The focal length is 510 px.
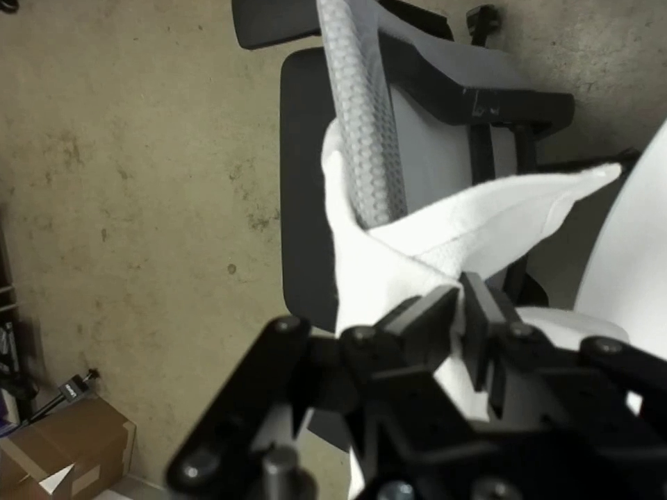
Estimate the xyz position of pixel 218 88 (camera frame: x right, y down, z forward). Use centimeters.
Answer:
(-32.3, -45.7, 146.0)

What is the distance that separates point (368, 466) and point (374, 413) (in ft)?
0.052

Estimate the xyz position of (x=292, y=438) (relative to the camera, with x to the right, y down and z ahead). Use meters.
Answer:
(-0.007, 0.034, 0.091)

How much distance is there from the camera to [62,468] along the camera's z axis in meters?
1.752

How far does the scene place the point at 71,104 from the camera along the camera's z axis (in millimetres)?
1801

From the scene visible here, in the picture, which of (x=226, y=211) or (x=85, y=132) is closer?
(x=226, y=211)

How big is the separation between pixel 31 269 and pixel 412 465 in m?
2.428

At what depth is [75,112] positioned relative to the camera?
1.802 m

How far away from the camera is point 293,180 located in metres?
0.924

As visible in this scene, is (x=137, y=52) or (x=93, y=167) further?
(x=93, y=167)

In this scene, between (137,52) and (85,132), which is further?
(85,132)

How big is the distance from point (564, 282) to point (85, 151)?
1.604 meters

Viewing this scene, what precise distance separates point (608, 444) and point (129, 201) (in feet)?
6.026

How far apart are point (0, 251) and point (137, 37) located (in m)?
1.268

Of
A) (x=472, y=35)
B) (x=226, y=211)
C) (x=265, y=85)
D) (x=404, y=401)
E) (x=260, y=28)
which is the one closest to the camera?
(x=404, y=401)

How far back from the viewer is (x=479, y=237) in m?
0.181

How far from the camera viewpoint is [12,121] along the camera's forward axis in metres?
2.007

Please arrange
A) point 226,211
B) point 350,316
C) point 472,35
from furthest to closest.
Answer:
point 226,211
point 472,35
point 350,316

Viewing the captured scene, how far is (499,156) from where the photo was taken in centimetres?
69.0

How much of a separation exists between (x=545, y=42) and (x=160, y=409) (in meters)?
1.734

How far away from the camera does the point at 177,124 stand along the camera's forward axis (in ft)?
5.150

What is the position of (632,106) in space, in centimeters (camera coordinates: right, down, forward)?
(60.0, -28.8, 99.6)

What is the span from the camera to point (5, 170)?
6.903 ft
